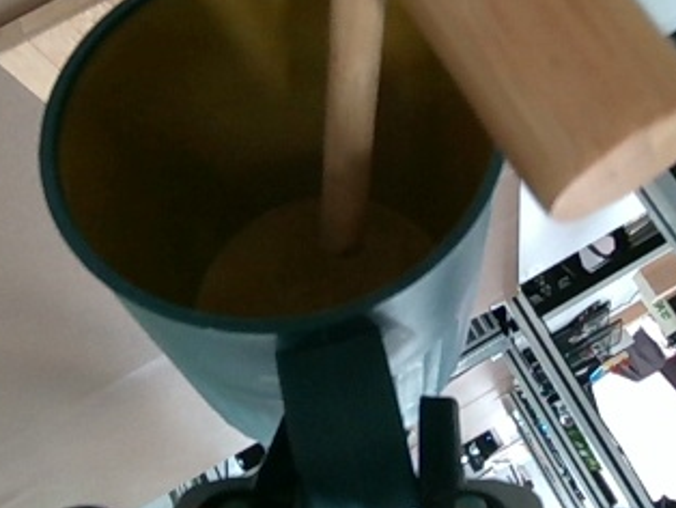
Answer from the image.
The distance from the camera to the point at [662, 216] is 50.2 cm.
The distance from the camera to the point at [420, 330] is 14.1 cm.
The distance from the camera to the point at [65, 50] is 45.3 cm.
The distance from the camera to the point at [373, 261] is 19.5 cm.
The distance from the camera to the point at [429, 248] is 19.5 cm.
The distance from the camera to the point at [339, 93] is 13.5 cm.
